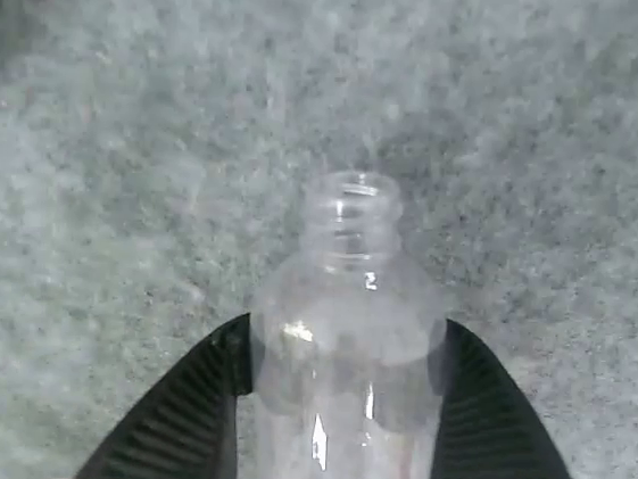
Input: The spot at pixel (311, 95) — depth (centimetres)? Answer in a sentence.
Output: The camera is separated from the spot at pixel (311, 95) by 11.4cm.
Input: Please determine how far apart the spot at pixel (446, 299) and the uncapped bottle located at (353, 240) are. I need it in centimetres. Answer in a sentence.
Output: The 3D distance between the spot at pixel (446, 299) and the uncapped bottle located at (353, 240) comes to 3.1cm.
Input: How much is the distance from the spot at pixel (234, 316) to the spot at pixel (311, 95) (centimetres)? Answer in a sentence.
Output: As the crow flies, the spot at pixel (234, 316) to the spot at pixel (311, 95) is 5.9cm.
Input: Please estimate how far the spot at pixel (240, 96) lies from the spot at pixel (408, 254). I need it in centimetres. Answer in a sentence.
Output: The distance from the spot at pixel (240, 96) to the spot at pixel (408, 254) is 5.3cm.
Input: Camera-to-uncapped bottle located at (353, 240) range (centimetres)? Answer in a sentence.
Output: The image puts the uncapped bottle located at (353, 240) at a depth of 11.7cm.
